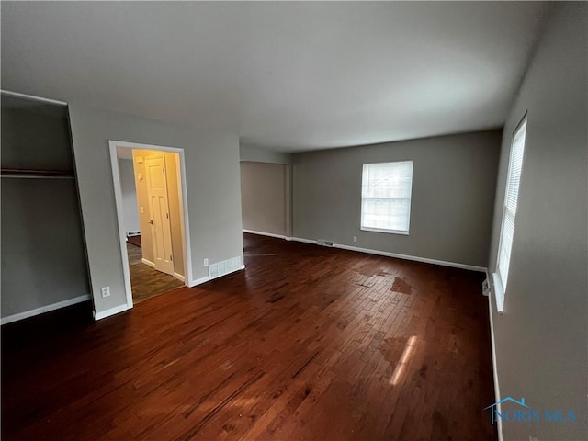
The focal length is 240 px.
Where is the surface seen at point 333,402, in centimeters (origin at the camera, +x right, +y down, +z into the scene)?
(28, 131, 170)

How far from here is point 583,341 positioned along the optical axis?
2.12 feet

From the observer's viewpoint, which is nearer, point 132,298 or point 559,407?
point 559,407

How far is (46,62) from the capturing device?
1679mm

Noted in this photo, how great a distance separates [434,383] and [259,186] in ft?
21.0

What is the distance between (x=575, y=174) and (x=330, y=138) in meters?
3.87

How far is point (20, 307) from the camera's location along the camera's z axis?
111 inches

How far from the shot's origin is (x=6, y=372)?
197 centimetres

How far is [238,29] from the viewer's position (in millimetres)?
1365

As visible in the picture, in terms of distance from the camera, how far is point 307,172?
20.5 feet

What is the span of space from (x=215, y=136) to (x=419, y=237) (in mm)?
4249

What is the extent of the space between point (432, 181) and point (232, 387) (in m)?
4.57

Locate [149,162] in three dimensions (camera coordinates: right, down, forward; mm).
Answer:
(-2454, -990, 4012)

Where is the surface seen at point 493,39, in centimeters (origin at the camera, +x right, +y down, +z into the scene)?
(125, -113, 148)

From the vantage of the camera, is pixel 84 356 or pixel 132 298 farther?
pixel 132 298

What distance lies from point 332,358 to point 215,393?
100 cm

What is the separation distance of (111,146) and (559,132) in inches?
146

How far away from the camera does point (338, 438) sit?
57.1 inches

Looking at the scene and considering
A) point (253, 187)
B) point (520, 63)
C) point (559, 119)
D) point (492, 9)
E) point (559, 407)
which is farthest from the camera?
point (253, 187)

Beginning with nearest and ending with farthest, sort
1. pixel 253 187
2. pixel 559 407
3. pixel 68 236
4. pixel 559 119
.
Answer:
pixel 559 407, pixel 559 119, pixel 68 236, pixel 253 187

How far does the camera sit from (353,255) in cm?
527

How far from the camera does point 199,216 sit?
3.70 meters

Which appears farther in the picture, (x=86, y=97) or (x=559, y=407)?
(x=86, y=97)
